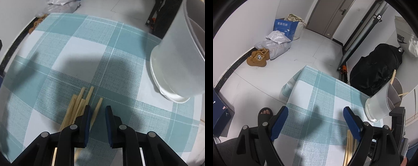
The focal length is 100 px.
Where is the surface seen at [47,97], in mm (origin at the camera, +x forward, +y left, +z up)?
(121, 78, -22)

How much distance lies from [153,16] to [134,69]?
3.401 feet

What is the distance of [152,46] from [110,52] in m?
0.089

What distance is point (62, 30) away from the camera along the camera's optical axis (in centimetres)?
16.0

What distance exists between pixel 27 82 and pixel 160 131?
22.9 cm

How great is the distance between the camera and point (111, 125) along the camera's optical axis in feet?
0.252

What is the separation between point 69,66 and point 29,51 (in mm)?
103

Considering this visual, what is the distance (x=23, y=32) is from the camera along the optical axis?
2.048 ft

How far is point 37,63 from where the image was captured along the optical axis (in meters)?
0.136

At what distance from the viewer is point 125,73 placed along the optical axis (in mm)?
140

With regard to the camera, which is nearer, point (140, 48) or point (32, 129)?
point (32, 129)

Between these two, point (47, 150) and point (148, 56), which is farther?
point (148, 56)

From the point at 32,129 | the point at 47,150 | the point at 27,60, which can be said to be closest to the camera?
the point at 47,150

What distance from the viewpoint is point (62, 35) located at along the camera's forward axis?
15.7cm

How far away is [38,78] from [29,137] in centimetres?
10.0

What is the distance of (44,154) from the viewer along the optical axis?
3.9 centimetres

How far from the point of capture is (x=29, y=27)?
652mm

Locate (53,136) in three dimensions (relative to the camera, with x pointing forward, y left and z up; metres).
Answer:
(0.059, 0.037, -0.042)

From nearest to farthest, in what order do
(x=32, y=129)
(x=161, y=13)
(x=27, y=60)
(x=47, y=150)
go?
1. (x=47, y=150)
2. (x=32, y=129)
3. (x=27, y=60)
4. (x=161, y=13)

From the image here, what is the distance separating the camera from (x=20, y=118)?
0.106 m

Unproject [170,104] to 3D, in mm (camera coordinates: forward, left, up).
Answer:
(128, -115, -36)

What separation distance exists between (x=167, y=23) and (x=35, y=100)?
0.455m
